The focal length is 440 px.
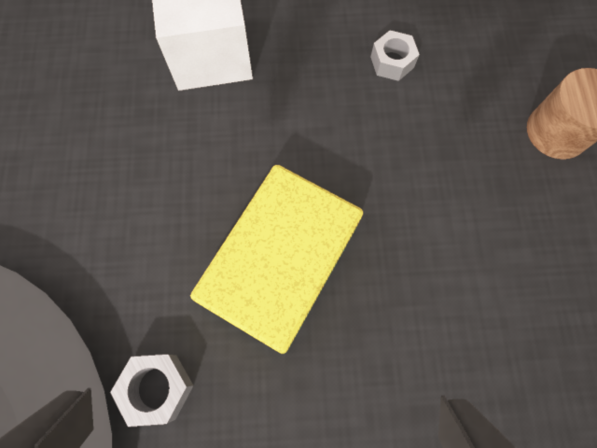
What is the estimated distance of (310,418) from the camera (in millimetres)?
230

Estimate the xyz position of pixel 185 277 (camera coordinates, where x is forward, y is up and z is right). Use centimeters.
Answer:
(25.2, -3.1, -6.4)

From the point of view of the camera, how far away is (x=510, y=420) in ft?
0.758

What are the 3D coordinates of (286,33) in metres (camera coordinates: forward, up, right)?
(0.304, 0.131, -0.008)

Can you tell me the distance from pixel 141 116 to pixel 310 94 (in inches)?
4.31

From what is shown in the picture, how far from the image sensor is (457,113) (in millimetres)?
286

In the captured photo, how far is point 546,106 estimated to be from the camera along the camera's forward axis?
26.1cm

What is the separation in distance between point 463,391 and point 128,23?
0.313 metres

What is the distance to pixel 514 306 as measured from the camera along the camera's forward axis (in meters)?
0.249

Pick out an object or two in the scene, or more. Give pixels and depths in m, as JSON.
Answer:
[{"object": "nut", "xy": [132, 398], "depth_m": 0.223}, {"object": "block", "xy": [202, 41], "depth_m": 0.252}, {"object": "cylinder", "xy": [578, 113], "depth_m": 0.244}, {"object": "sponge", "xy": [278, 258], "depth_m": 0.231}]

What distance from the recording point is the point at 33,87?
28.9 centimetres

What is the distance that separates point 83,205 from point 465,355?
0.235m

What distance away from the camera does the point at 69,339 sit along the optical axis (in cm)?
22.5

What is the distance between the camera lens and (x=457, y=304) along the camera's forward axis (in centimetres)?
24.9

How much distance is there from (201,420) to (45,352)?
0.287ft
